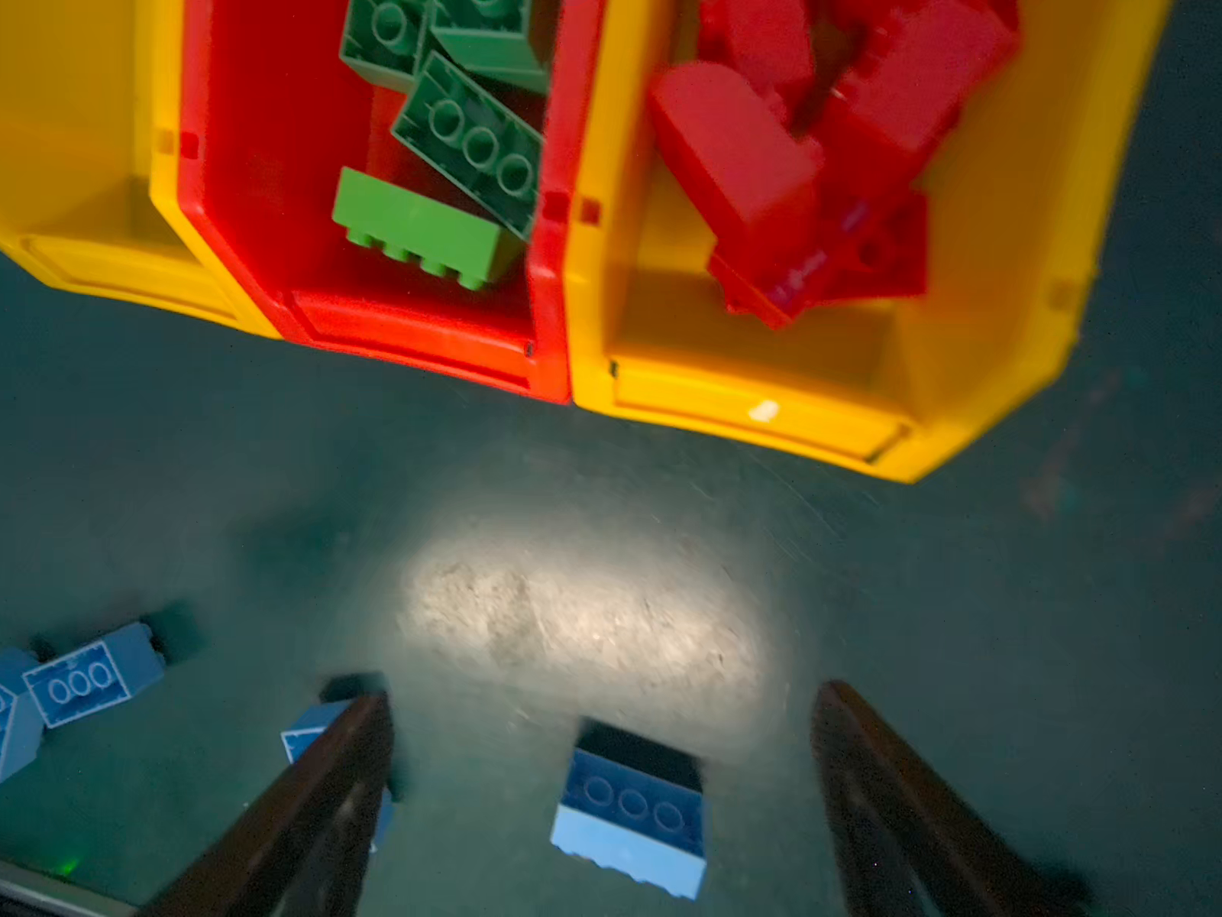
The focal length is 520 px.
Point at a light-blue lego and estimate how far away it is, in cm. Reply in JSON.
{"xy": [632, 823], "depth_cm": 21.9}
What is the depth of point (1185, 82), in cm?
16.7
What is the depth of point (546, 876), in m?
0.263
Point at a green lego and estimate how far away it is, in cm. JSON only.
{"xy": [387, 215], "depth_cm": 17.9}
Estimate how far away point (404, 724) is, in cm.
26.3
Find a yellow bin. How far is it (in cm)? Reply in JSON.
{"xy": [861, 418], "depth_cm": 16.0}
